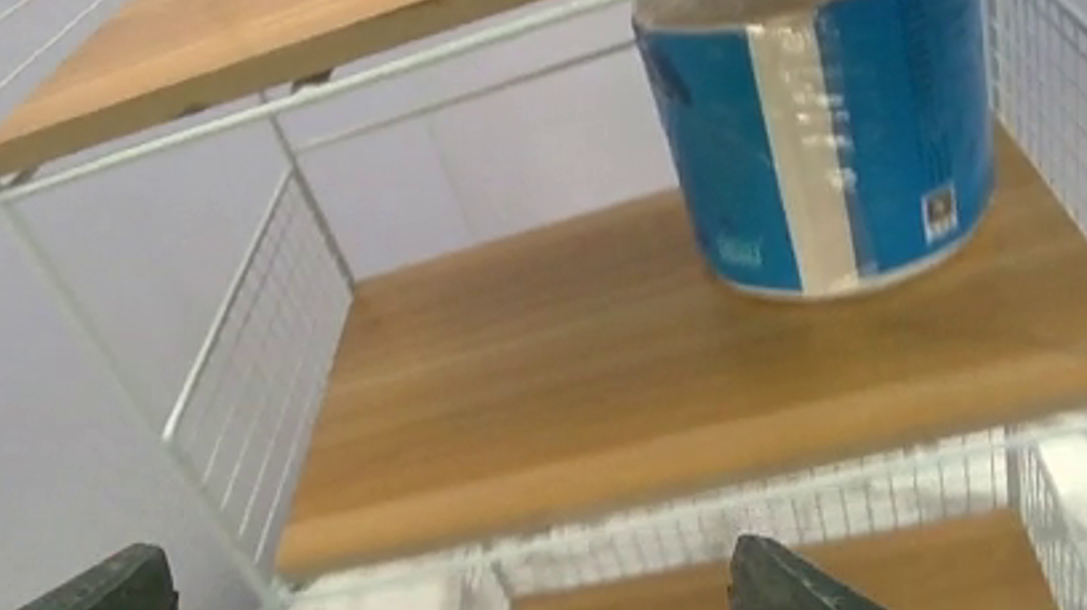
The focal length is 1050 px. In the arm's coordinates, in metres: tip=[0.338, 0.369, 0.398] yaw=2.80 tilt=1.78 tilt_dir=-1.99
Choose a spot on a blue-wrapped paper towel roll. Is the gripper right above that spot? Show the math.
Blue-wrapped paper towel roll: pixel (816, 75)
Going straight down, the gripper lands: below the image
Error right in the image ≈ 0.100 m
Error up in the image ≈ 0.212 m
Image right, in the arm's axes = (cos(yaw), sin(yaw)) = (cos(2.80), sin(2.80)) = (-0.942, 0.335)
Image up, in the arm's axes = (-sin(yaw), cos(yaw)) = (-0.335, -0.942)
Move = error right · image right + error up · image up = 0.100 · (-0.942, 0.335) + 0.212 · (-0.335, -0.942) = (-0.165, -0.166) m
New position = tip + move = (0.338, 0.369) + (-0.165, -0.166) = (0.173, 0.203) m
Length of the move = √((-0.165)² + (-0.166)²) = 0.234 m
Lined up (within 0.02 m)? 0.234 ≥ 0.02, so no
